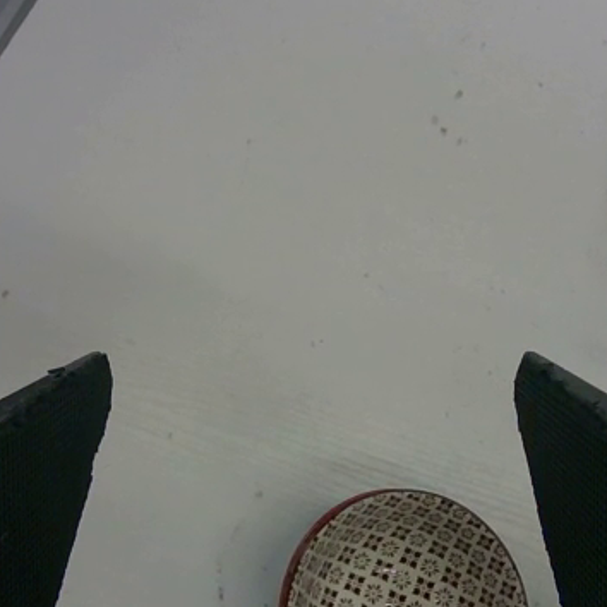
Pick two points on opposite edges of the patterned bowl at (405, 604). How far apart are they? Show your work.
Actual size ≈ 11.6 cm
Edge pixels: (282, 594), (523, 594)
Apparent size = 523 − 282 = 241 px
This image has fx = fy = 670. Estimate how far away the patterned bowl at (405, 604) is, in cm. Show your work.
Depth = focal length × actual size / apparent size = 670 × 11.6 / 241 = 32.2 cm
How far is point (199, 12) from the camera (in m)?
0.49
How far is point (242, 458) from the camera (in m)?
0.39
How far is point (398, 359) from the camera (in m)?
0.43
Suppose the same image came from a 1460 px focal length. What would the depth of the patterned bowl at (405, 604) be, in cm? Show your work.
Depth = focal length × actual size / apparent size = 1460 × 11.6 / 241 = 70.3 cm
